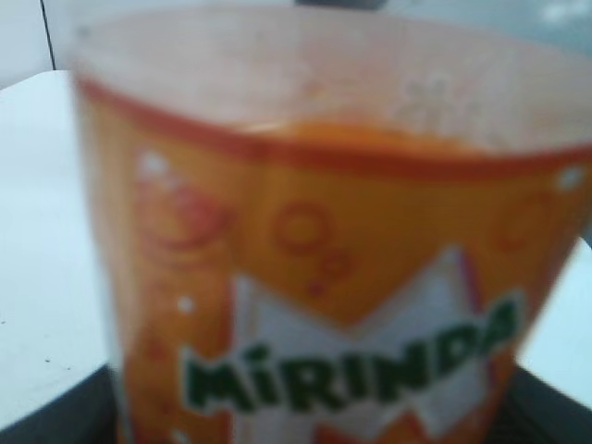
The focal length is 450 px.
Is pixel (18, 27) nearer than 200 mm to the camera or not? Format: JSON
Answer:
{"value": false}
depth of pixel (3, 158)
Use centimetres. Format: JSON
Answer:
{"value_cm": 33.5}
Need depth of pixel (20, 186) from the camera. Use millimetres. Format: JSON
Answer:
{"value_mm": 305}
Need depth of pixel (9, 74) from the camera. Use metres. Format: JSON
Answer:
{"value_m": 0.472}
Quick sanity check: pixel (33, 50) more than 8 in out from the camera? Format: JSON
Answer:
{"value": true}
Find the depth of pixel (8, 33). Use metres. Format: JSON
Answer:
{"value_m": 0.457}
